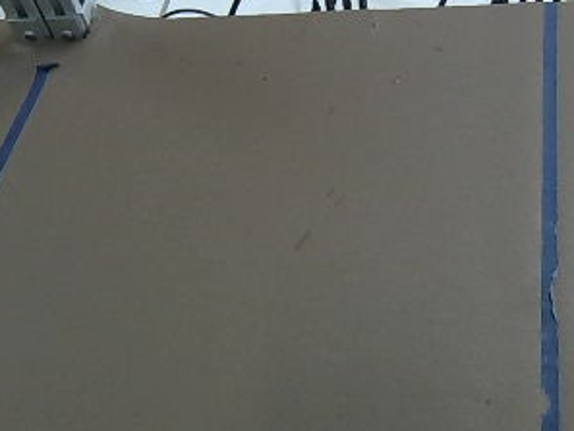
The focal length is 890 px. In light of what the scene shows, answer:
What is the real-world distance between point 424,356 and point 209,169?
22.0 centimetres

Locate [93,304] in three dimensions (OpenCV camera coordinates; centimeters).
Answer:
(-12.1, 5.7, 58.4)

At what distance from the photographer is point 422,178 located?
23.33 inches

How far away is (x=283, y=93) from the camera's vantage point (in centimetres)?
67.4

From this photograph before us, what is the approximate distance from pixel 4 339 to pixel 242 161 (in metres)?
0.193

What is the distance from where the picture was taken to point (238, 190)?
62.0cm

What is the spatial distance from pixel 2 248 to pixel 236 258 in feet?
0.544

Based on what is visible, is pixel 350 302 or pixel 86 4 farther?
pixel 86 4

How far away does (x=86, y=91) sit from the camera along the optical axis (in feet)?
2.366

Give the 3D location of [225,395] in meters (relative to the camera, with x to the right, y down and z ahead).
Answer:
(-0.035, 0.104, 0.519)

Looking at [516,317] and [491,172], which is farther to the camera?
[491,172]

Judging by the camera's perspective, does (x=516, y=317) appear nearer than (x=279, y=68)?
Yes

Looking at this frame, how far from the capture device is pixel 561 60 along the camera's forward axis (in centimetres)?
63.6

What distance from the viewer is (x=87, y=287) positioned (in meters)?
0.594

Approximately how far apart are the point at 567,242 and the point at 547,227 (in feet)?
0.055

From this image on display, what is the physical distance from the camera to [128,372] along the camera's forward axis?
1.784 feet

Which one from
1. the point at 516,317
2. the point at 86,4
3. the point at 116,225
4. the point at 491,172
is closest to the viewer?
the point at 516,317

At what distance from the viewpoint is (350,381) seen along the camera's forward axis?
506 millimetres

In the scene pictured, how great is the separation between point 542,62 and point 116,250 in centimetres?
32.7

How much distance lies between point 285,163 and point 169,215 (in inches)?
3.40

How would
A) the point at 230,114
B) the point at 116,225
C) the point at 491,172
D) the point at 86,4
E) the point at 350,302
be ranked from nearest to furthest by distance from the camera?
the point at 350,302 → the point at 491,172 → the point at 116,225 → the point at 230,114 → the point at 86,4

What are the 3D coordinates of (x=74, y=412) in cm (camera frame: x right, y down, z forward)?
(-12.2, 11.5, 53.4)

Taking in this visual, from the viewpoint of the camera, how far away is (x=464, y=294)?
52.6 cm
